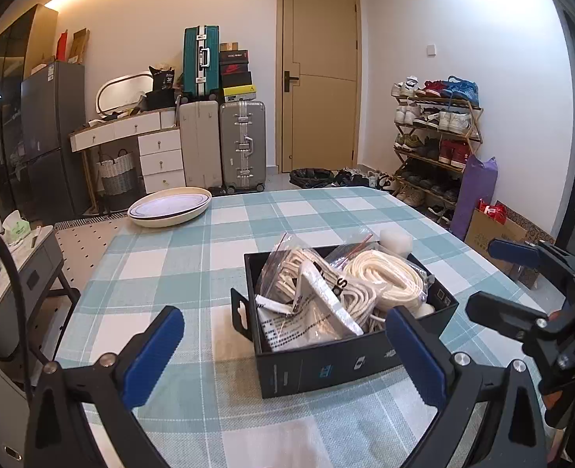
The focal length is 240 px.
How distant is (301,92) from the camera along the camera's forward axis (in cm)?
208.7

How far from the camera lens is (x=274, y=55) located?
1.825m

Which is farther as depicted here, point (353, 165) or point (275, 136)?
point (353, 165)

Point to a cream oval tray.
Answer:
(169, 211)

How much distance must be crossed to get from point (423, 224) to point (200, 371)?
506 mm

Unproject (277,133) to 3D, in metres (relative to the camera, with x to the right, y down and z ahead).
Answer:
(-0.101, -0.990, 2.243)

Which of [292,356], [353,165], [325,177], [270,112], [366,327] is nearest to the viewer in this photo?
[292,356]

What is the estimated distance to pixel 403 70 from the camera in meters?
1.597

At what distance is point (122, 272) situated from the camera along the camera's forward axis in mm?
309

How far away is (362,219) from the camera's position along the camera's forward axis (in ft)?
1.596

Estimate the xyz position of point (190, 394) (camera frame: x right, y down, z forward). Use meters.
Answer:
(-0.085, 0.141, 0.166)

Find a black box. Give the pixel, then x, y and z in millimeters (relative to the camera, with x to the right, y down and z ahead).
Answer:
(337,364), at (38, 98, 160)

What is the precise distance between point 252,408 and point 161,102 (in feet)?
6.438

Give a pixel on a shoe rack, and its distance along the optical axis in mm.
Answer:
(435, 140), 1376 mm

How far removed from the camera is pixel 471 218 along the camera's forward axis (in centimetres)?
108.8

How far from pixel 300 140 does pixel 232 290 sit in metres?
2.366

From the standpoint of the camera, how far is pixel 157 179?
1673 mm

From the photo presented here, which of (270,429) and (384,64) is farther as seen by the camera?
(384,64)

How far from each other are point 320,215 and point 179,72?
190.9 centimetres

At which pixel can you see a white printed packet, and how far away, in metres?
(302,326), 0.175 metres

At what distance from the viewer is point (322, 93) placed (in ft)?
7.046
